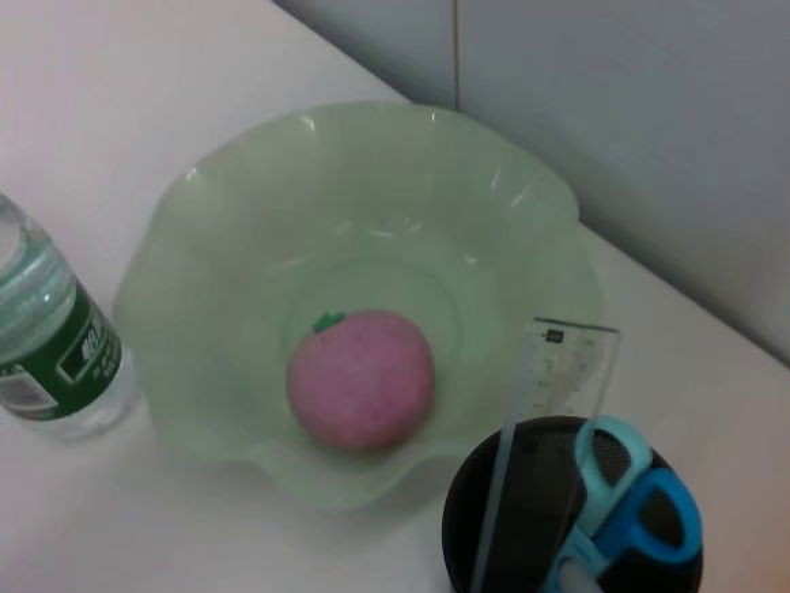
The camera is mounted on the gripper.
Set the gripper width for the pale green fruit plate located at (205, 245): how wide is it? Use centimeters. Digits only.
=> 21.6
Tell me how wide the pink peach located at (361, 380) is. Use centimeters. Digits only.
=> 6.6
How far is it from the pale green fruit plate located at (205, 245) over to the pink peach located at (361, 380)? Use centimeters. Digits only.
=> 11.8
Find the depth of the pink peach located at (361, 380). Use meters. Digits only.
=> 0.347
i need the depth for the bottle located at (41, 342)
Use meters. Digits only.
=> 0.329
